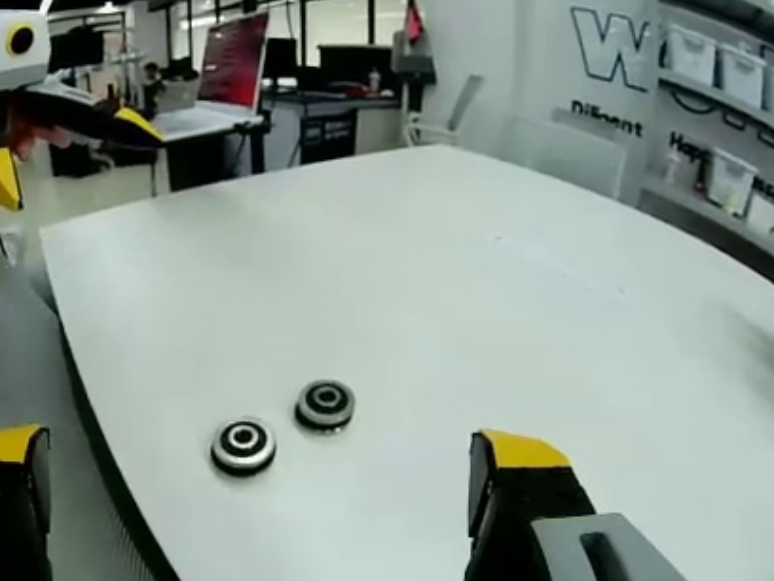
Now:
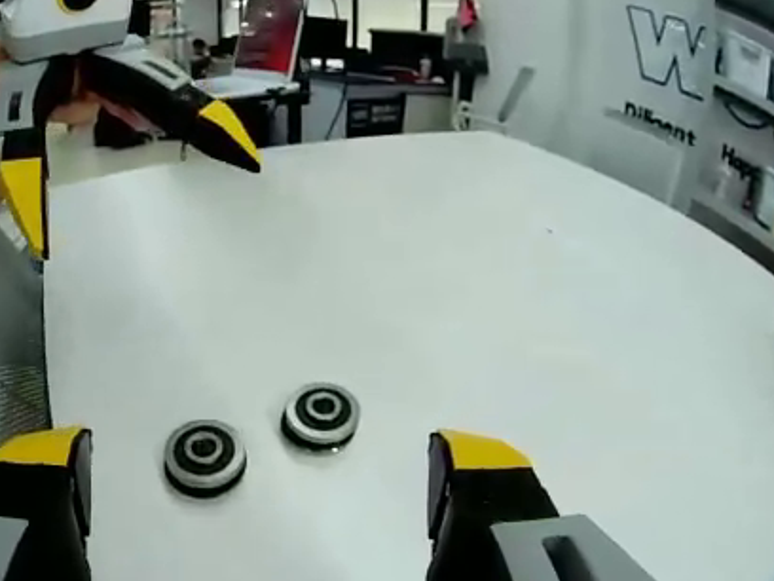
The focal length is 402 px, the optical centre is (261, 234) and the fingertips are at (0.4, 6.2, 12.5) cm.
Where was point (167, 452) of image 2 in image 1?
[214, 441]
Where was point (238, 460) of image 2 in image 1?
[270, 445]
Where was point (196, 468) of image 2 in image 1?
[239, 452]
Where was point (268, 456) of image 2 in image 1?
[288, 439]
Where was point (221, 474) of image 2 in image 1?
[258, 456]
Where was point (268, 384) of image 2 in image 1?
[280, 382]
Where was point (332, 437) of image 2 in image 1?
[336, 420]
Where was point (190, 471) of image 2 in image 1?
[235, 455]
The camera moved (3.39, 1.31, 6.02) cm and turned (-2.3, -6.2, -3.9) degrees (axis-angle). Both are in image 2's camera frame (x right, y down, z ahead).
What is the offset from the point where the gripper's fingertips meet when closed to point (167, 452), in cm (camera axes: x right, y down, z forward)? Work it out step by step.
Same point in image 1: (214, 441)
Lens distortion: large, but it mostly cancels out here
Without the rotation = (214, 441) rotated by (2.3, 6.2, 3.9) degrees = (245, 417)
Parallax in x = 245 − 167 = 78 px
Pixels from centre = 245 − 261 = -16 px
Depth = (focal length × move right − pixels from centre × move ahead) / parallax = (402 × 3.39 − (-16) × 6.02) / 78 = (1362.78 − (-96.32)) / 78 = 1459.1 / 78 = 18.7 cm
Right of the camera ≈ -5.0 cm
Down from the camera ≈ 11.6 cm
From the fingertips = (right, down, depth) − fingertips = (-5.0, 11.6, 18.7) − (0.4, 6.2, 12.5) = (-5.4, 5.4, 6.2) cm
Between the fingers? no
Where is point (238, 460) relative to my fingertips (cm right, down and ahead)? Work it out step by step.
Same point in image 1: (270, 445)
Lens distortion: large, but it mostly cancels out here
Without the rotation = (270, 445) rotated by (2.3, 6.2, 3.9) degrees = (299, 428)
Parallax in x = 299 − 238 = 61 px
Pixels from centre = 299 − 261 = 38 px
Depth = (focal length × move right − pixels from centre × move ahead) / parallax = (402 × 3.39 − 38 × 6.02) / 61 = (1362.78 − 228.76) / 61 = 1134.02 / 61 = 18.6 cm
Right of the camera ≈ -1.2 cm
Down from the camera ≈ 11.8 cm
From the fingertips = (right, down, depth) − fingertips = (-1.2, 11.8, 18.6) − (0.4, 6.2, 12.5) = (-1.6, 5.6, 6.1) cm
Between the fingers? no
